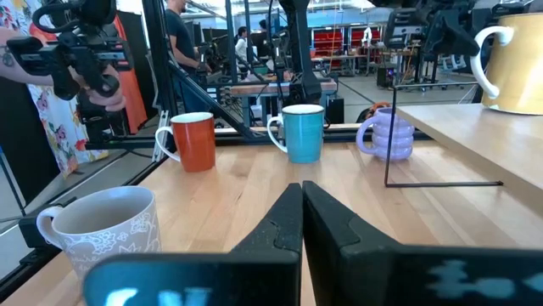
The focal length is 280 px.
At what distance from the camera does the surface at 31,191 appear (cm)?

It's 225.9 cm away.

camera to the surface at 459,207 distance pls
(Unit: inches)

Its depth is about 16.8 in.

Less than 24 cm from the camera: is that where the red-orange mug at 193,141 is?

No

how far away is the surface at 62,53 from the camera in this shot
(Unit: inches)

It's roughly 15.4 in from the lens.

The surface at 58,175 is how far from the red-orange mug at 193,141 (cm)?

Best guess: 275.7 cm.

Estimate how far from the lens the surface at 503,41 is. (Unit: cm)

I'd say 35.2 cm.

